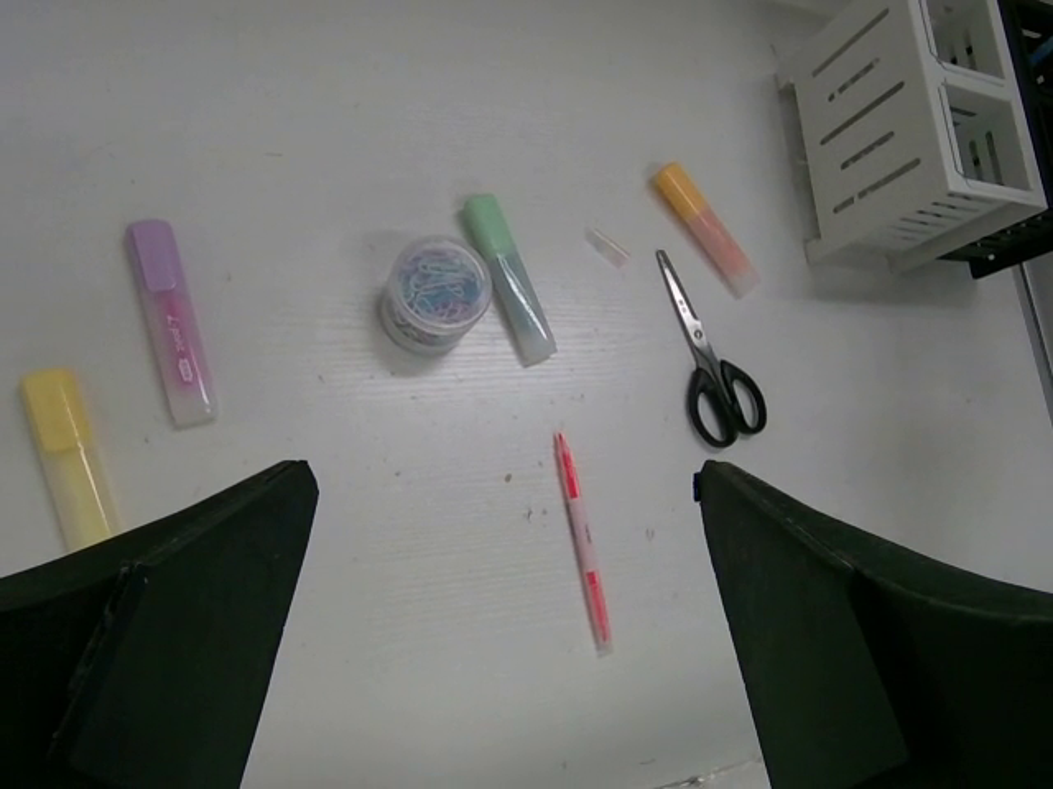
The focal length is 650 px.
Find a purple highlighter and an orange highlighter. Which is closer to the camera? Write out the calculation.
Purple highlighter: pixel (152, 239), depth ≈ 35.6 cm
Orange highlighter: pixel (675, 184), depth ≈ 49.3 cm
Compare the depths: 35.6 < 49.3
Closer: purple highlighter
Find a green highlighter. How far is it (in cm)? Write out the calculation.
Position in the image: (487, 229)
Endpoints: (474, 195), (543, 361)
Apparent span = √((543 − 474)² + (361 − 195)²) = 180 px
Actual span ≈ 12.0 cm
Depth = focal length × actual span ÷ apparent span = 650 × 12.0 ÷ 180 = 43.3 cm
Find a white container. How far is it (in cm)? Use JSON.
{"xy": [918, 152], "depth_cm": 45.4}
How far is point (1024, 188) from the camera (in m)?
0.471
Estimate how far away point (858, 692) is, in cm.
7.9
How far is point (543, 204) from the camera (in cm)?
46.6
